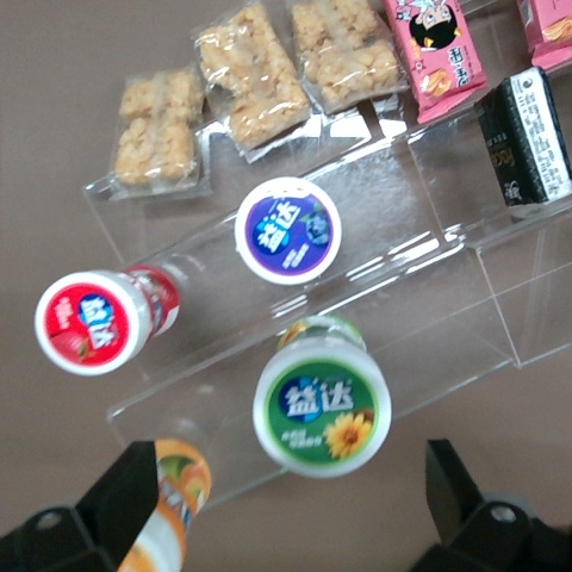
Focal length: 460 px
Say the orange bottle @ column 167, row 507 is blown rightward. Does it drift toward the edge or the middle of the image?
The middle.
Suppose the blue-lidded bottle @ column 287, row 231 was accidentally set down in the orange bottle @ column 167, row 507's spot. To return it, should it go left or right in this view?
Right.
If a banner gradually covered the image from the top down, which of the blue-lidded bottle @ column 287, row 231 or the green gum would be hidden first?
The blue-lidded bottle.
If this image loads line by line from the top down, which of the green gum or the blue-lidded bottle @ column 287, row 231 appears on screen first?
The blue-lidded bottle.
